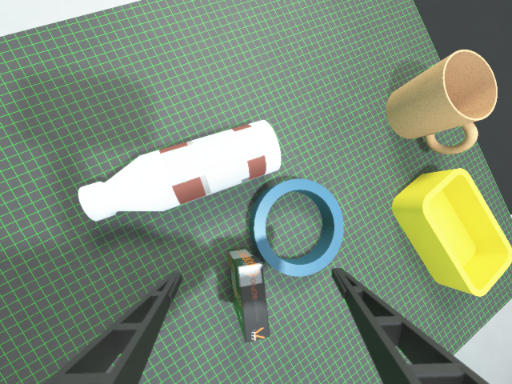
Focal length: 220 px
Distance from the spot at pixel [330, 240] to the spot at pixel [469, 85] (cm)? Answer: 24.3 cm
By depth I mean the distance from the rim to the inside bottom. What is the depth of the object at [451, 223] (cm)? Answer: 3.3 cm
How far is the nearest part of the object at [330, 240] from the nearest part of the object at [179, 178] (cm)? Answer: 1.3 cm
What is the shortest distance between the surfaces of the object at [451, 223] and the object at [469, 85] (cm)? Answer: 1.8 cm
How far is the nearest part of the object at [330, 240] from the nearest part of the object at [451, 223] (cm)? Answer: 8.8 cm
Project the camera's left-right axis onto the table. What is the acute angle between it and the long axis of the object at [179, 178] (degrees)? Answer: 21°
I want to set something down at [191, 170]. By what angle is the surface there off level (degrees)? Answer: 7°
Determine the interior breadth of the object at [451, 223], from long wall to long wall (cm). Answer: 7.0 cm
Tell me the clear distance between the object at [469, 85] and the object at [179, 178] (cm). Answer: 17.6 cm
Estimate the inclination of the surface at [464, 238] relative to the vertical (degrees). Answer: 90°
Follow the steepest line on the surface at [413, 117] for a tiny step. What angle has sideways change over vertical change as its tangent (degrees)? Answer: 2°
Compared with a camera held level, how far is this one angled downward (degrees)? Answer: 76°
